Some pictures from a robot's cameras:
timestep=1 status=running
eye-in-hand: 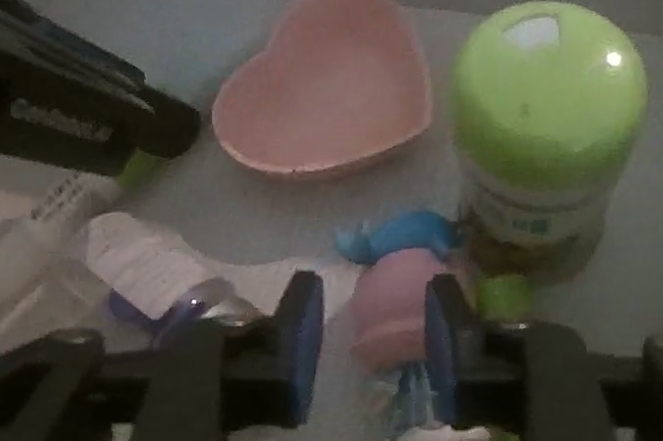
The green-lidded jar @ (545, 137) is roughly 42 millimetres across.
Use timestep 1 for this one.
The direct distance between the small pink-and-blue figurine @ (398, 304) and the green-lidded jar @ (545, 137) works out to 64 millimetres.
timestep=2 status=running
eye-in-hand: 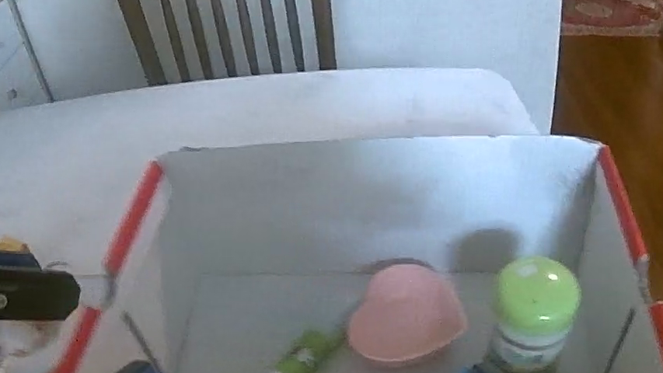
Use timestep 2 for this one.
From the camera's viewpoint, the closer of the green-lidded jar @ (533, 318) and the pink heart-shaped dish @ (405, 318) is the green-lidded jar.
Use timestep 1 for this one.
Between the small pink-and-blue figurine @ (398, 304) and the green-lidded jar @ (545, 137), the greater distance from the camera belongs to the small pink-and-blue figurine.
